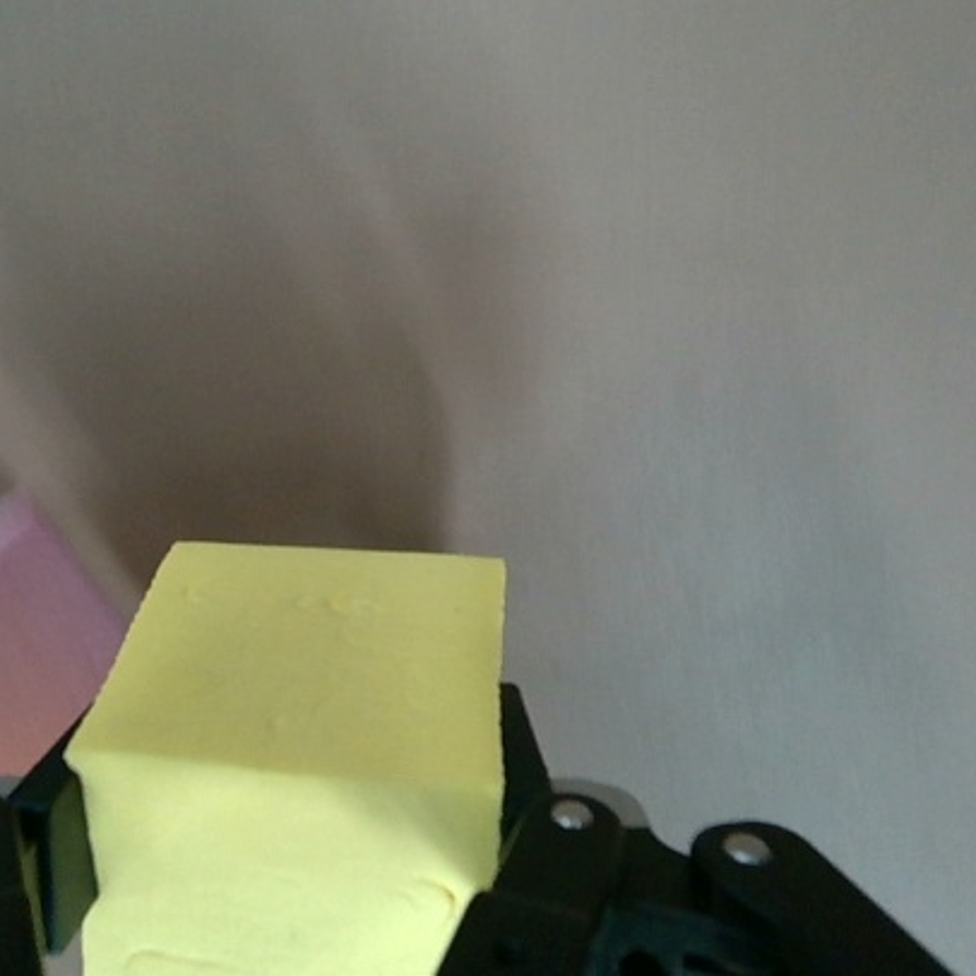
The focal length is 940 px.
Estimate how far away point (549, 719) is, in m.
0.22
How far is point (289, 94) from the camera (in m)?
0.18
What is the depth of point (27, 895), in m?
0.09
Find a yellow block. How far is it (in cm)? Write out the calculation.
Position in the image: (287, 753)
Opposite edges: (68, 758), (498, 763)
Size in pixels = sqrt((498 - 68)^2 + (763 - 758)^2) = 430 px
True size ≈ 5.7 cm
Depth = focal length * true size / size in pixels = 940 * 5.7 / 430 = 12.5 cm
